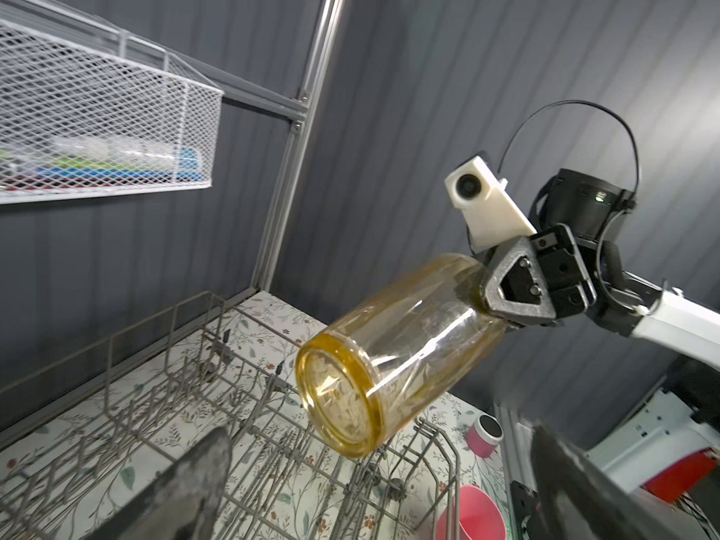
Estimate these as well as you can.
What's the distance to the point at x=97, y=290 from the camera position in cm?
Answer: 46.8 centimetres
Of the point at x=363, y=140 and the point at x=383, y=306, which one is farther from the camera?
Answer: the point at x=363, y=140
i need the depth for the point at x=715, y=399
I need it in cm.
Answer: 35.0 centimetres
How far does the point at x=353, y=451 lie from the point of view of this shot in cm?
Answer: 15.1 centimetres
whats closer to the camera the point at x=279, y=458 or the point at x=322, y=236
Answer: the point at x=279, y=458
So how far is the point at x=279, y=458 from the point at x=322, y=236 in cm?
Answer: 48.6 centimetres
